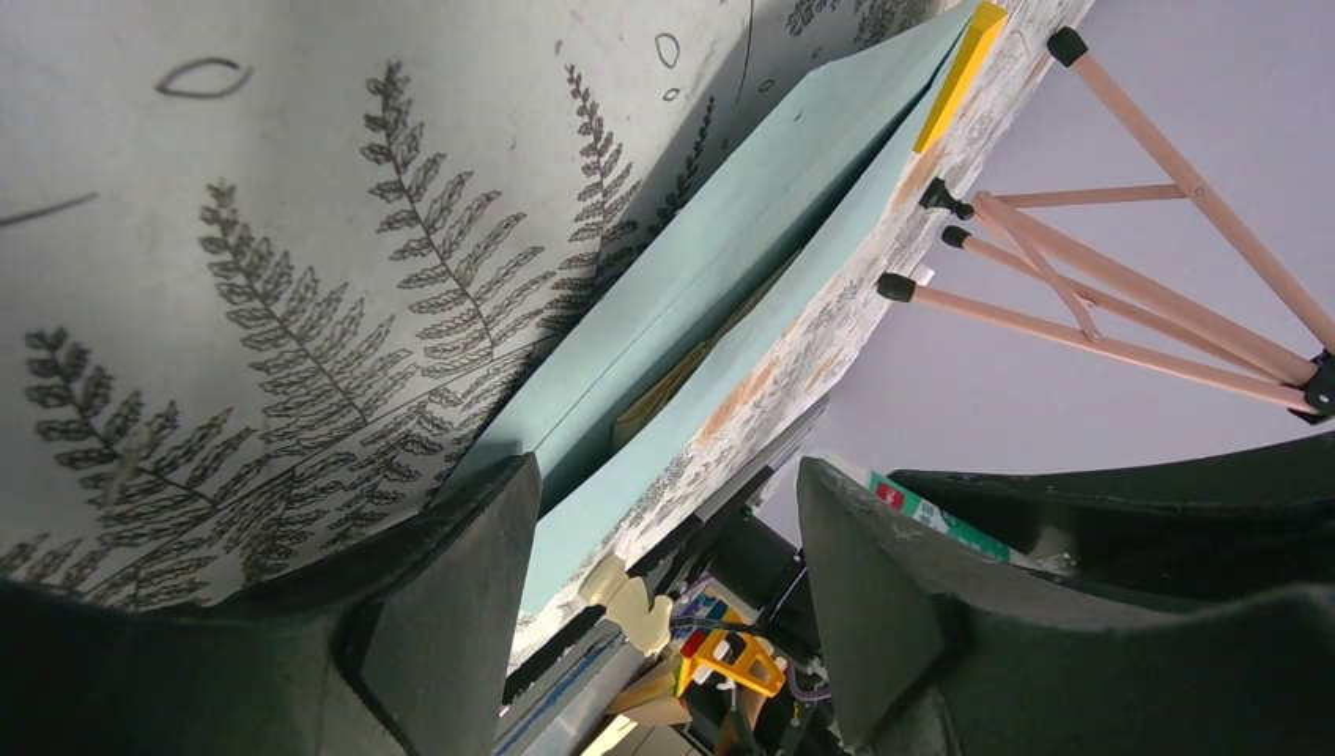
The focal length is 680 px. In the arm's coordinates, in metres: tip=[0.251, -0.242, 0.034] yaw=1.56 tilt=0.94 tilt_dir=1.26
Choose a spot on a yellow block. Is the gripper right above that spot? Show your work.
Yellow block: at (984, 38)
Spot straight below the gripper: (576, 408)
Gap right in the picture ≈ 0.197 m
Gap up in the picture ≈ -0.014 m (measured in the arm's xy plane; from this camera angle, the point appears above the landing spot)
Picture right, in the arm's axes = (cos(yaw), sin(yaw)) = (cos(1.56), sin(1.56)) = (0.011, 1.000)
Picture up, in the arm's axes = (-sin(yaw), cos(yaw)) = (-1.000, 0.011)
Move = gap right · picture right + gap up · picture up = 0.197 · (0.011, 1.000) + (-0.014) · (-1.000, 0.011) = (0.016, 0.197) m
Target = tip + move = (0.251, -0.242) + (0.016, 0.197) = (0.267, -0.045) m
Length of the move = √(0.016² + 0.197²) = 0.198 m
Lined up (within 0.02 m)? 0.198 ≥ 0.02, so no
